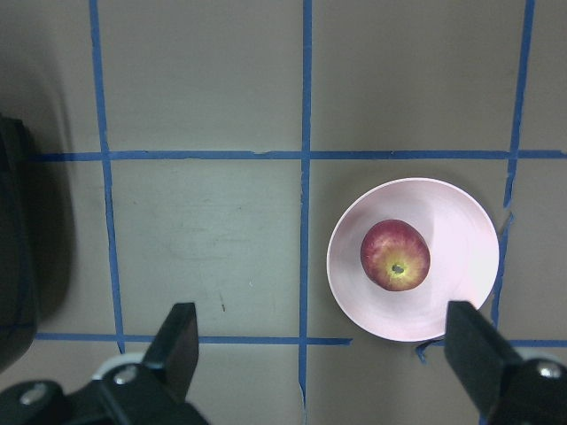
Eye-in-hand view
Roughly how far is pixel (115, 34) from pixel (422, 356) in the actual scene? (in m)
Approximately 0.535m
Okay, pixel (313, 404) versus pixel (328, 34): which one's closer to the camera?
Pixel (328, 34)
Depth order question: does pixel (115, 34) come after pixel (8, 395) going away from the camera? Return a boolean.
True
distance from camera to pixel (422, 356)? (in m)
Approximately 0.530m
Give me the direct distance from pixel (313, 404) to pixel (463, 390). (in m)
Approximately 0.198m
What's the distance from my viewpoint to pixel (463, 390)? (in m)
Approximately 0.540m
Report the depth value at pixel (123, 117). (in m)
Approximately 0.483m
